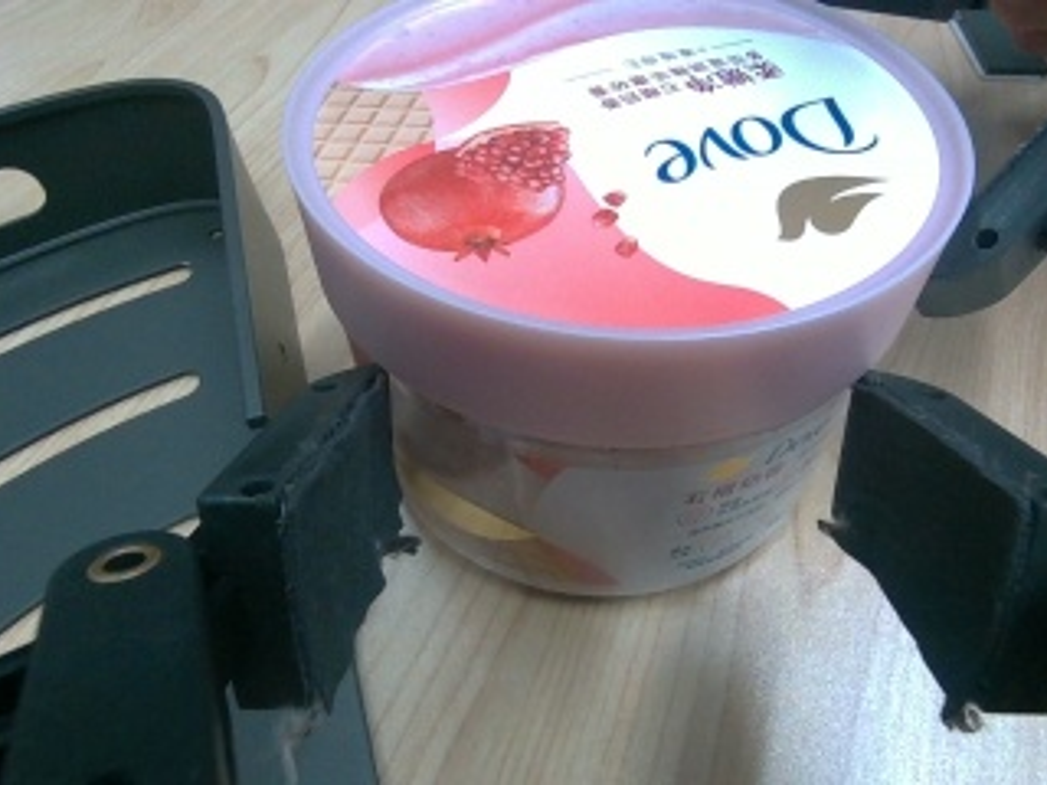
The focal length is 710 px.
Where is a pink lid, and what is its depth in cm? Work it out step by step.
Position in the image: (626, 250)
Endpoints: (305, 224), (953, 224)
Size in pixels = 953 - 305 = 648 px
True size ~ 7.4 cm
Distance = focal length * true size / size in pixels = 710 * 7.4 / 648 = 8.1 cm
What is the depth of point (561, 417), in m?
0.08
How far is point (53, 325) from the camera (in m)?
0.18
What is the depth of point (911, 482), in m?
0.07
